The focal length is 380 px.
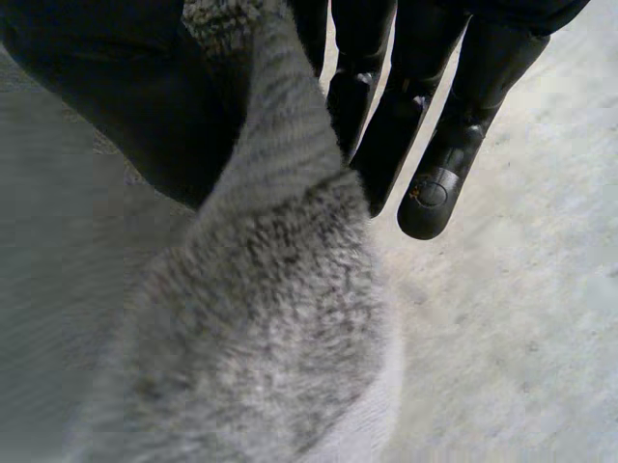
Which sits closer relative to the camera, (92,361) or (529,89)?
(92,361)

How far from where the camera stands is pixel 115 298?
52.9 centimetres

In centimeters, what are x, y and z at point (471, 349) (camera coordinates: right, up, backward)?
(23.4, -17.1, -53.4)

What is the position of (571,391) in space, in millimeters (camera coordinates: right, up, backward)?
(369, -227, -524)

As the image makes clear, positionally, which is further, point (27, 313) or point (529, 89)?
point (529, 89)

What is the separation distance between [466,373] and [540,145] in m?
0.400

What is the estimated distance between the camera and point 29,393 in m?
0.489

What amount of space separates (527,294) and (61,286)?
0.673 m

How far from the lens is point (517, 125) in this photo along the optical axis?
0.646 m

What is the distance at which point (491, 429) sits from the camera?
1.657 ft

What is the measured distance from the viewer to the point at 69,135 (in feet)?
1.951

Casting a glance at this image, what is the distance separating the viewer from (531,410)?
51.4 cm

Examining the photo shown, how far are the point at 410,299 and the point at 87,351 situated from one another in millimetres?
452

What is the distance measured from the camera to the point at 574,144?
2.104 feet

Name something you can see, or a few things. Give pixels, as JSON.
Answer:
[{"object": "grey towel", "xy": [261, 318]}]

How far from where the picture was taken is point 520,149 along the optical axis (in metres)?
0.634

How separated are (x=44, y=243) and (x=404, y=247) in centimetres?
52.6

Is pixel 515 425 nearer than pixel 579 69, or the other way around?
pixel 515 425
